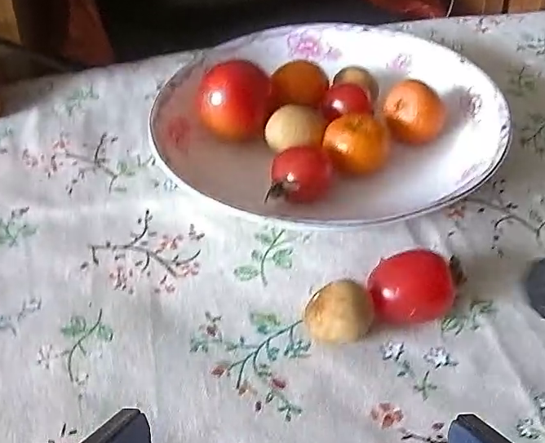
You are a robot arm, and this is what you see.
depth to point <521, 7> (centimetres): 50.2
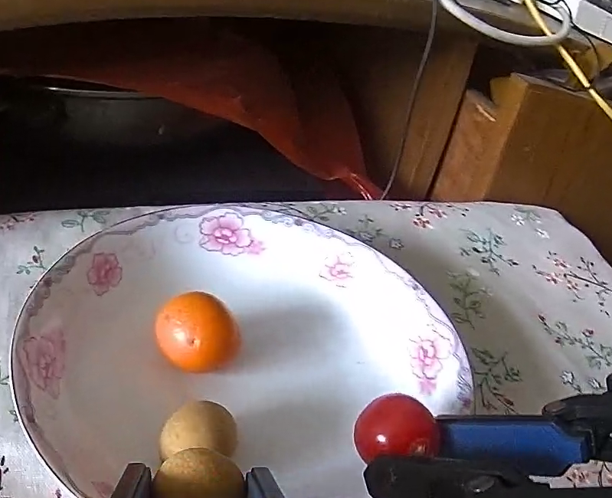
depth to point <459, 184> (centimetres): 46.3
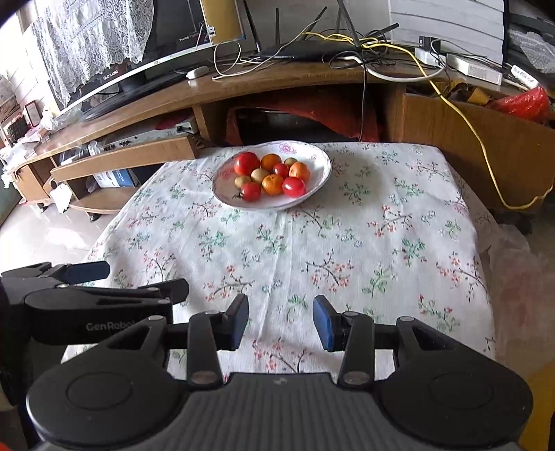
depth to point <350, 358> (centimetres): 6.6
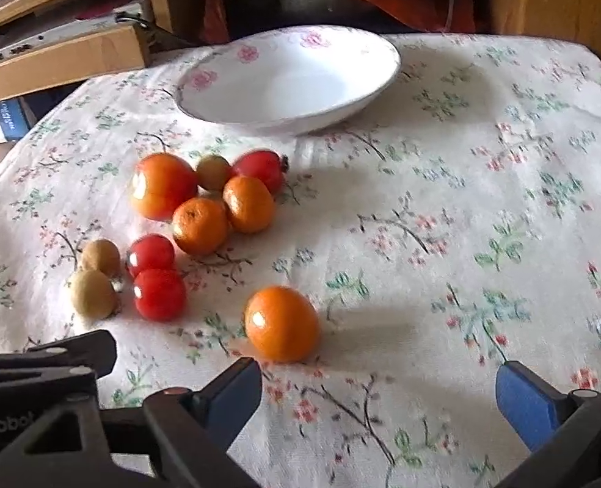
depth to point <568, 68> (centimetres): 34.6
